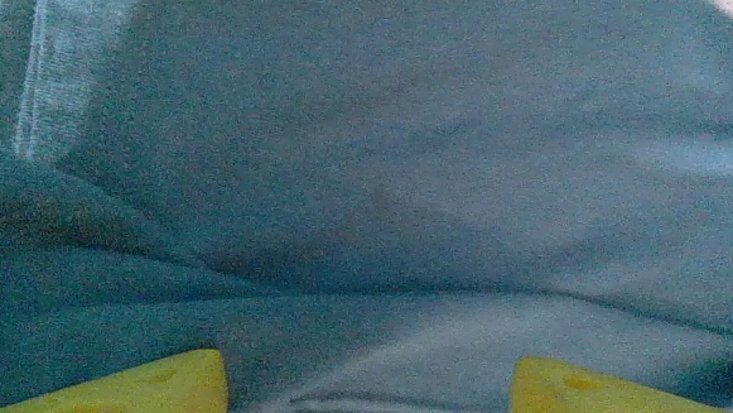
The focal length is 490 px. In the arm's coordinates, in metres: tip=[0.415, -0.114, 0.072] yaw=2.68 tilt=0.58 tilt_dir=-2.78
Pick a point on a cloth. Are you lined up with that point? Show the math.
Cloth: at (381, 149)
Spot straight below the gripper: (314, 329)
Offset right in the picture ~ 0.029 m
Offset up in the picture ~ 0.046 m
Picture right, in the arm's axes = (cos(yaw), sin(yaw)) = (cos(2.68), sin(2.68)) = (-0.895, 0.445)
Picture up, in the arm's axes = (-sin(yaw), cos(yaw)) = (-0.445, -0.895)
Move = offset right * picture right + offset up * picture up = 0.029 * (-0.895, 0.445) + 0.046 * (-0.445, -0.895) = (-0.046, -0.028) m
Goal = tip + move = (0.415, -0.114) + (-0.046, -0.028) = (0.369, -0.142) m
Distance to move = sqrt((-0.046)**2 + (-0.028)**2) = 0.054 m
Lined up (within 0.02 m)? 0.054 >= 0.02, so no
